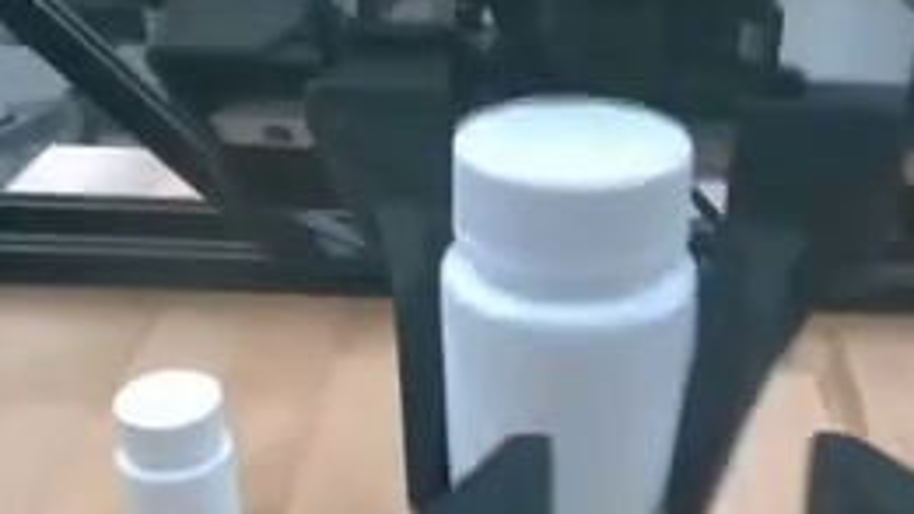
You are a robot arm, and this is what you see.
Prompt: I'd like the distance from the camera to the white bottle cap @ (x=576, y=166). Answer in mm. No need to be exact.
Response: ~163 millimeters

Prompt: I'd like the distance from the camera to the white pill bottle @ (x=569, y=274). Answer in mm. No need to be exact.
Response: ~162 millimeters

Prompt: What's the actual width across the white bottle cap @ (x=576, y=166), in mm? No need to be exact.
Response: ~34 millimeters

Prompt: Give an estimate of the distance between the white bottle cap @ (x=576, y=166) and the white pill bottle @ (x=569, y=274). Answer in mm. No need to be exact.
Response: ~16 millimeters

